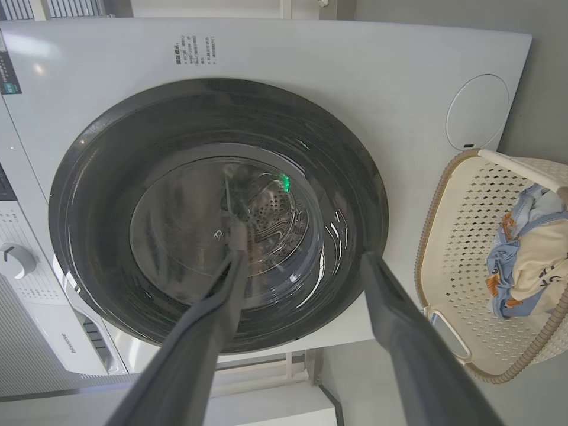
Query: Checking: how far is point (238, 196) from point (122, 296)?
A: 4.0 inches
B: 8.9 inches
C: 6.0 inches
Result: B
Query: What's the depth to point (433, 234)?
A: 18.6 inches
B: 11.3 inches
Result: A
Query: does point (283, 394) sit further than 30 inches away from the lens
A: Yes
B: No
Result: A
